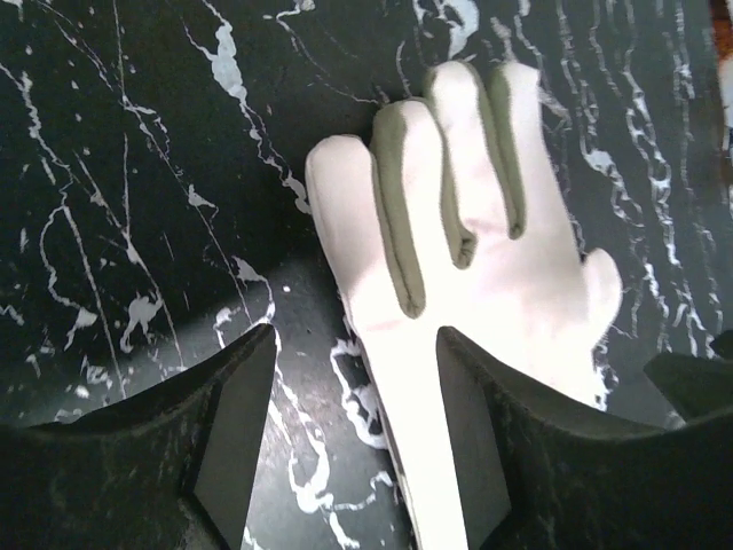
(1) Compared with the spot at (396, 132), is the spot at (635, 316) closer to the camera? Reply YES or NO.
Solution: NO
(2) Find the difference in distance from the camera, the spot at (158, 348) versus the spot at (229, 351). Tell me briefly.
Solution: That's about 2.0 in.
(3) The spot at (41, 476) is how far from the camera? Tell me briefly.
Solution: It's roughly 1.8 in from the lens.
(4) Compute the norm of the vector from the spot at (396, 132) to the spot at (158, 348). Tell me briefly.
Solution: The distance is about 4.8 in.
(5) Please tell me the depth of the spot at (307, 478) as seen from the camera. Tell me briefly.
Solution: Looks like 8.0 in.
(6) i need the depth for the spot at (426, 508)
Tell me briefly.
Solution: I'd say 8.8 in.
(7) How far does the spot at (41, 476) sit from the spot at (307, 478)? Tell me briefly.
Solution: roughly 6.8 in
